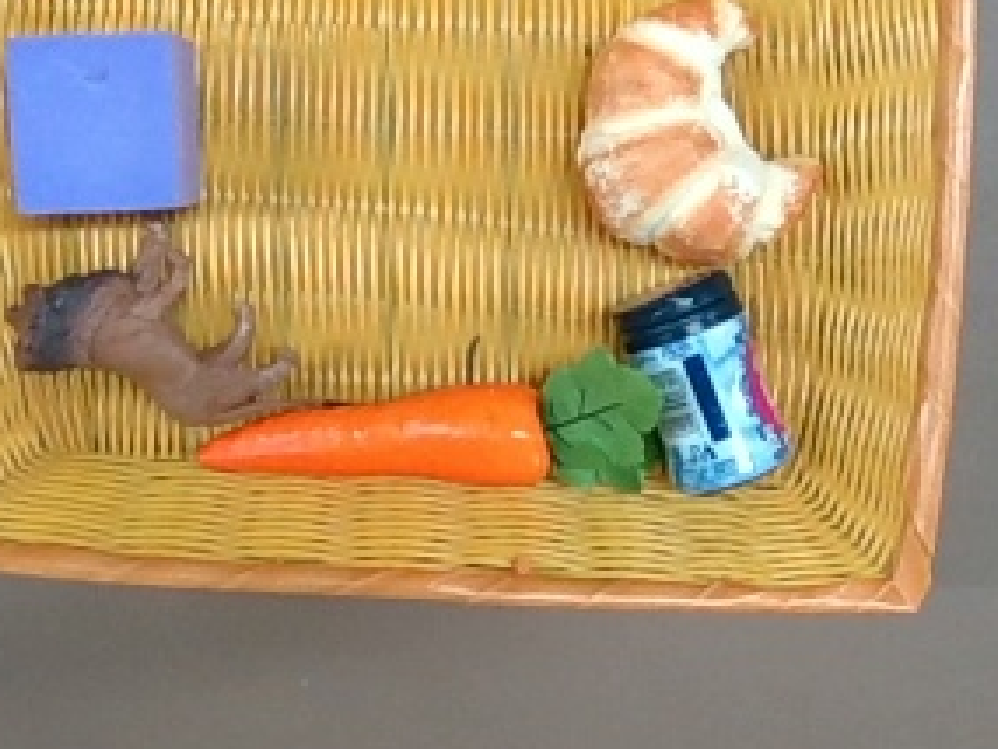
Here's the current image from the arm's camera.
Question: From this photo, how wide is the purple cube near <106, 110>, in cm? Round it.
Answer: Looks like 7 centimetres.

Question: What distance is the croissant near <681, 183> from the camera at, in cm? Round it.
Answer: About 50 centimetres.

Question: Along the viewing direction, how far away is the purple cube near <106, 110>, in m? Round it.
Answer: About 0.48 metres.

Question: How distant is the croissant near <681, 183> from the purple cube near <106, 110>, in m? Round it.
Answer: Around 0.21 metres.

